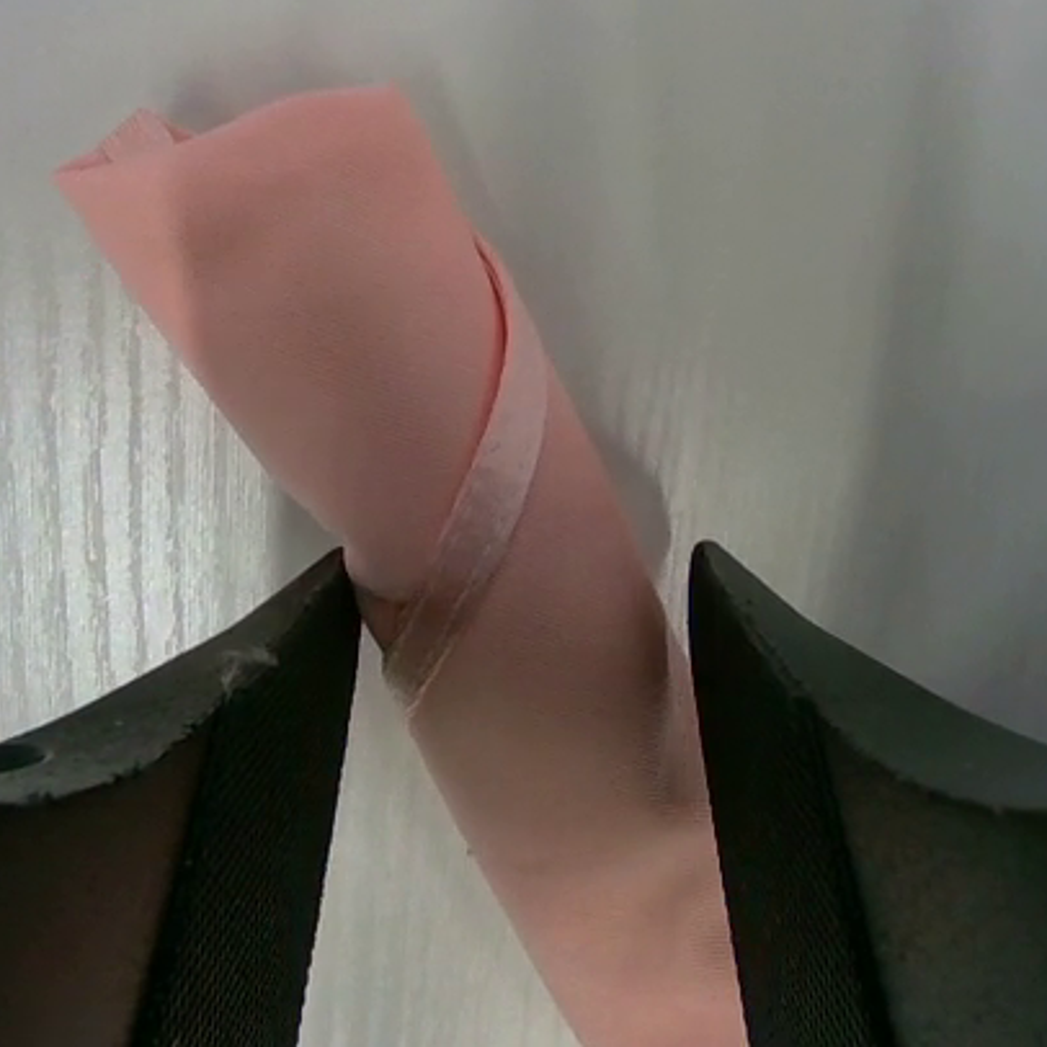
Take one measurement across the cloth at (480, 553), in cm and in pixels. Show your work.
Real size ~ 3.8 cm
Edges: (368, 622), (606, 477)
Apparent size = sqrt((606 - 368)**2 + (622 - 477)**2) = 279 px
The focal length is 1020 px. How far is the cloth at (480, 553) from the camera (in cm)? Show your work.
Depth = focal length * real size / apparent size = 1020 * 3.8 / 279 = 13.9 cm
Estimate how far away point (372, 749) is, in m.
0.161
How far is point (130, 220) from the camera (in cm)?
12.5
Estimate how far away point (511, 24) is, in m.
0.142
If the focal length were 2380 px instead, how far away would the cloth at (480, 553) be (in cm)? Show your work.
Depth = focal length * real size / apparent size = 2380 * 3.8 / 279 = 32.4 cm
